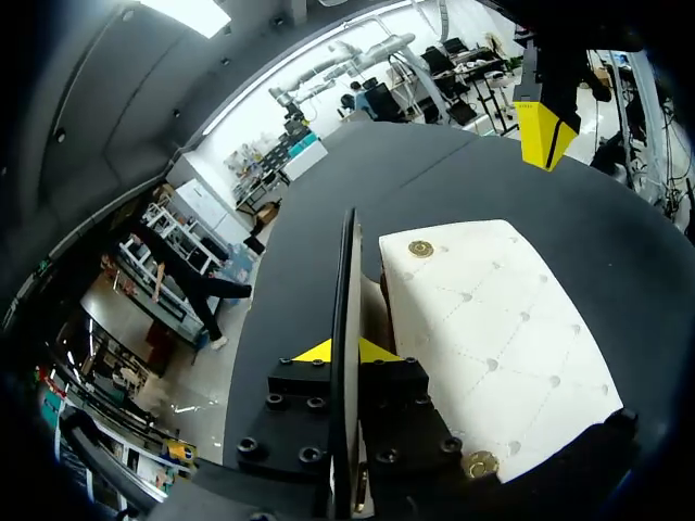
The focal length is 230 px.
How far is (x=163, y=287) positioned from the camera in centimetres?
237.6

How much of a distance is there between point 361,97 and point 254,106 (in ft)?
8.863

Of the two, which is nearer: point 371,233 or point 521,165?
point 521,165

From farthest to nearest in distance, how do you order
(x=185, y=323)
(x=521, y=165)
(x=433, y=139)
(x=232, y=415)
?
(x=185, y=323)
(x=433, y=139)
(x=232, y=415)
(x=521, y=165)

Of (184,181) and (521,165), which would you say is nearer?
(521,165)

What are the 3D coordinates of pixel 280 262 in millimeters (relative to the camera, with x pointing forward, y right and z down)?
(595, -177, 10)

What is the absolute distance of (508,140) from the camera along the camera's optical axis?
321 millimetres

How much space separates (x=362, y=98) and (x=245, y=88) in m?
2.869

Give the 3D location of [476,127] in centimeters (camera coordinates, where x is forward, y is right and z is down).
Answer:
(144.6, 105.7, -107.5)

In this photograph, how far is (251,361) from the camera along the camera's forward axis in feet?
1.204

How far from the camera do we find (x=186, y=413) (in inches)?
76.16

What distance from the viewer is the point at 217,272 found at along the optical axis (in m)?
3.053

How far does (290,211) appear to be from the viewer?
0.923 meters

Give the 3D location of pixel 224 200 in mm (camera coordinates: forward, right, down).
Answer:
(4750, -2899, -1372)

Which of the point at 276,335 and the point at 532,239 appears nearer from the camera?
the point at 532,239

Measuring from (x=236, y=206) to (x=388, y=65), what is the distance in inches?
189.48

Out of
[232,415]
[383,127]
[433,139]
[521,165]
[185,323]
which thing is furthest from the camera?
[185,323]

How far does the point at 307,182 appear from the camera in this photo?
1.097 metres

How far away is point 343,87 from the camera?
432.5cm

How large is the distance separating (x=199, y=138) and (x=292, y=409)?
21.667ft

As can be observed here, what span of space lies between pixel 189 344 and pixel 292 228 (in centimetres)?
321.9

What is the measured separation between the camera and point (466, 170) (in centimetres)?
34.8

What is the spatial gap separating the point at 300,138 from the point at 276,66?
2.080 meters
